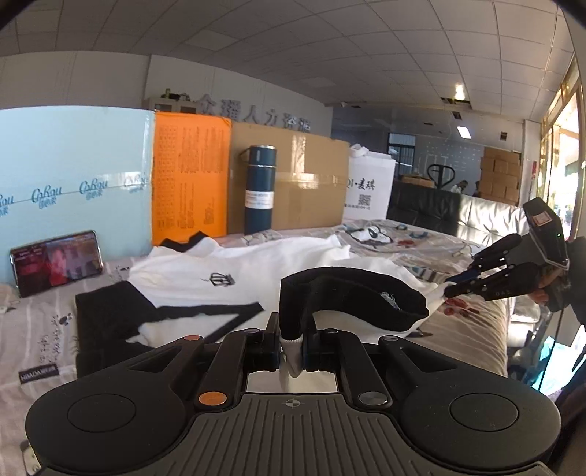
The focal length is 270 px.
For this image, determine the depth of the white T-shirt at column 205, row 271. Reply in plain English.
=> That's 370 millimeters.
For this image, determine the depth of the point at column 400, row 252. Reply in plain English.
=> That's 588 millimeters.
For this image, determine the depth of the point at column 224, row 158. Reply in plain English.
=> That's 581 millimeters.
